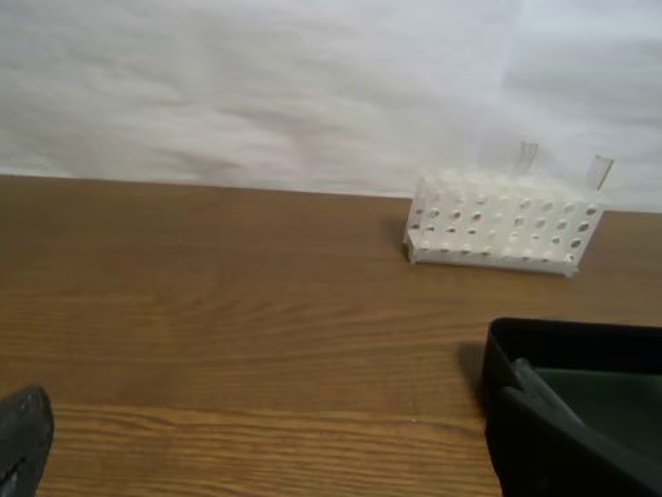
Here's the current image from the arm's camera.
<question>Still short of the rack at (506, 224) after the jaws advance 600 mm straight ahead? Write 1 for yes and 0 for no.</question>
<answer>0</answer>
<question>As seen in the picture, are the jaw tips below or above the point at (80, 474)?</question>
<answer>above</answer>
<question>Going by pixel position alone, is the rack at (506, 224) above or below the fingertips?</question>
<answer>above</answer>
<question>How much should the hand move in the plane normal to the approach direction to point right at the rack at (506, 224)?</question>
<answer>right: 23.7 cm, down: 10.5 cm</answer>
